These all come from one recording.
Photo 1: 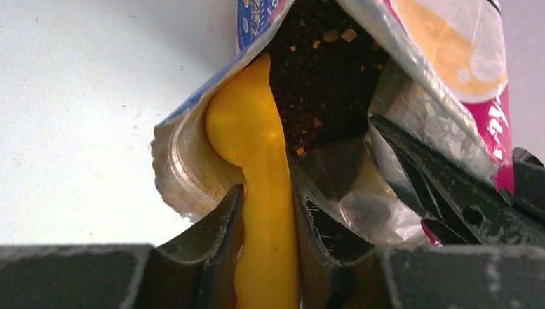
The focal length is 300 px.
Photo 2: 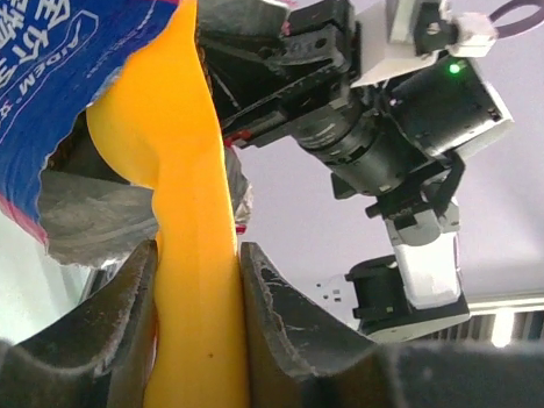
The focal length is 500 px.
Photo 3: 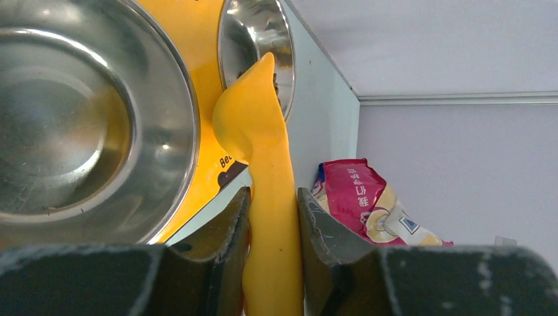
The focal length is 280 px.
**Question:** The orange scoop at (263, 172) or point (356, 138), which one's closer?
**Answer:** The orange scoop at (263, 172).

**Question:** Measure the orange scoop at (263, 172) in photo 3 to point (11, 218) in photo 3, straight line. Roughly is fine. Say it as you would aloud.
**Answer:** Twelve centimetres.

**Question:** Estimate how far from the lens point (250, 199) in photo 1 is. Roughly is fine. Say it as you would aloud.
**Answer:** Twelve centimetres.

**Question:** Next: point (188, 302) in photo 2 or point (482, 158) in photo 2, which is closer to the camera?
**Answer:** Point (188, 302) in photo 2.

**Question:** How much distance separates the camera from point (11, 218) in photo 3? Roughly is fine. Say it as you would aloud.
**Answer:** Thirteen centimetres.

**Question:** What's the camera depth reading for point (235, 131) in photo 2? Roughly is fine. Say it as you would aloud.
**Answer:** Thirty-three centimetres.

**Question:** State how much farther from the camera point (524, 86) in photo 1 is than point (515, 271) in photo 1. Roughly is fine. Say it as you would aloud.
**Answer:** Fifty-eight centimetres.

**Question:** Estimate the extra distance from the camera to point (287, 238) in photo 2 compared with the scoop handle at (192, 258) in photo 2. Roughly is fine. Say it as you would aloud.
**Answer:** Eighty-five centimetres.

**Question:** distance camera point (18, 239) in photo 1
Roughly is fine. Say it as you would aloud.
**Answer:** Twenty centimetres.

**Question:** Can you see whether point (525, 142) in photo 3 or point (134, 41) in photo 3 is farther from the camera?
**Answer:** Point (525, 142) in photo 3.

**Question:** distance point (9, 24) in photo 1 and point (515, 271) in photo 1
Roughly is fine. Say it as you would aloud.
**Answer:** Twenty-four centimetres.

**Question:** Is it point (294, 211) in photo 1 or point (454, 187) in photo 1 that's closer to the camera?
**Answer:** Point (294, 211) in photo 1.

